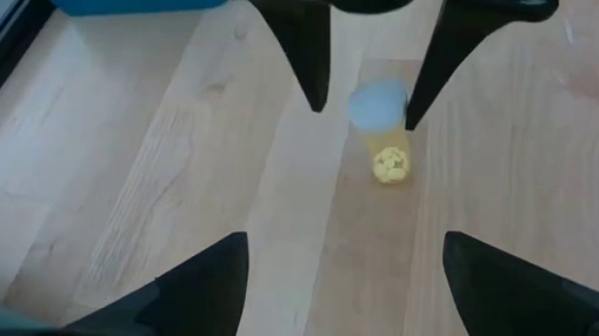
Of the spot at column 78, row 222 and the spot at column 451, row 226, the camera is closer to the spot at column 451, row 226.
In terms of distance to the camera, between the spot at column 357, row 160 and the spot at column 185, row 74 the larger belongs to the spot at column 185, row 74.
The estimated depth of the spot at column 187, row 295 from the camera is 2.7 inches.
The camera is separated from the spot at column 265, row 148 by 9.6 inches.
